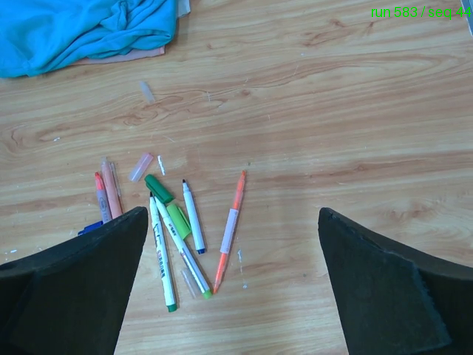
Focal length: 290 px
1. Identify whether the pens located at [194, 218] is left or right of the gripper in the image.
My answer: left.
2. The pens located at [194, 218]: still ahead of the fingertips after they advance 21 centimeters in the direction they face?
no
